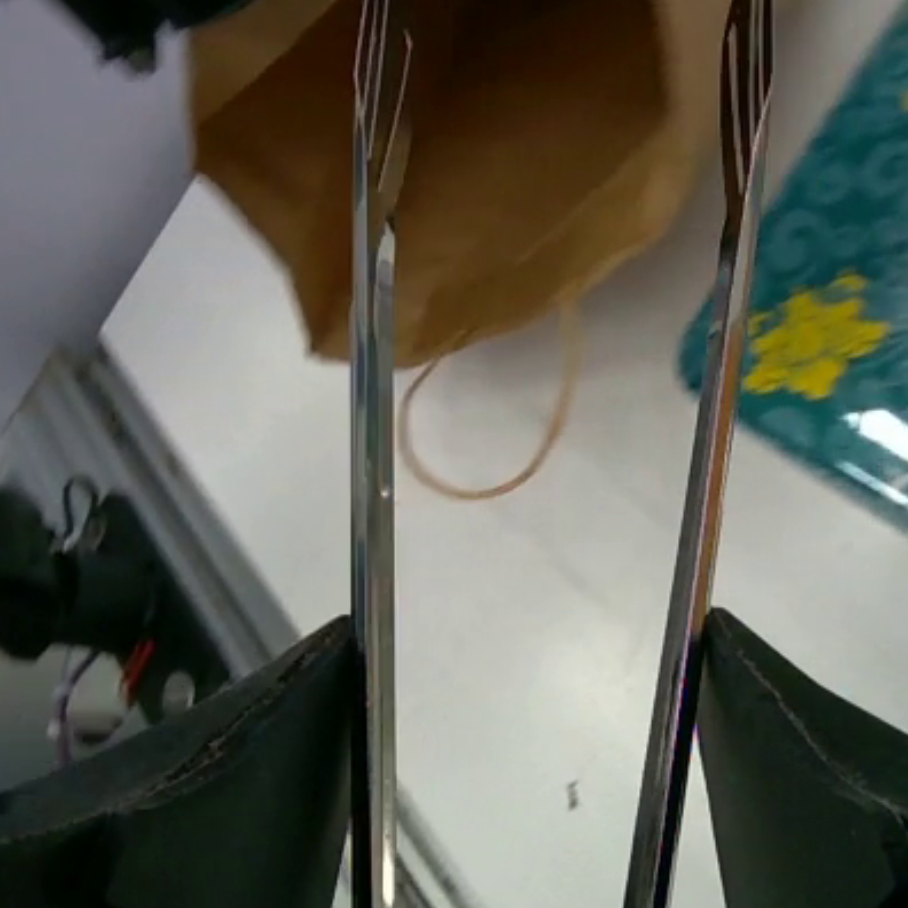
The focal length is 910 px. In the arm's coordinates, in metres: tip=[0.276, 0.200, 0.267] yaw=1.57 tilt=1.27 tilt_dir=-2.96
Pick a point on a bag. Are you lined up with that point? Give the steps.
Bag: at (517, 141)
Going straight down, the gripper lands at: (886, 740)
Error right in the image ≈ -0.138 m
Error up in the image ≈ 0.313 m
Image right, in the arm's axes = (cos(yaw), sin(yaw)) = (cos(1.57), sin(1.57)) = (0.001, 1.000)
Image up, in the arm's axes = (-sin(yaw), cos(yaw)) = (-1.000, 0.001)
Move = error right × image right + error up × image up = -0.138 × (0.001, 1.000) + 0.313 × (-1.000, 0.001) = (-0.313, -0.138) m
New position = tip + move = (0.276, 0.200) + (-0.313, -0.138) = (-0.037, 0.062) m
Distance to move = √((-0.313)² + (-0.138)²) = 0.342 m
Lined up (within 0.02 m)? 0.342 ≥ 0.02, so no
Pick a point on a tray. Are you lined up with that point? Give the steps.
Tray: at (904, 255)
Going straight down, the gripper lands at: (886, 740)
Error right in the image ≈ 0.036 m
Error up in the image ≈ 0.196 m
Image right, in the arm's axes = (cos(yaw), sin(yaw)) = (cos(1.57), sin(1.57)) = (0.001, 1.000)
Image up, in the arm's axes = (-sin(yaw), cos(yaw)) = (-1.000, 0.001)
Move = error right × image right + error up × image up = 0.036 × (0.001, 1.000) + 0.196 × (-1.000, 0.001) = (-0.196, 0.036) m
New position = tip + move = (0.276, 0.200) + (-0.196, 0.036) = (0.080, 0.236) m
Distance to move = √((-0.196)² + 0.036²) = 0.199 m
Lined up (within 0.02 m)? 0.199 ≥ 0.02, so no
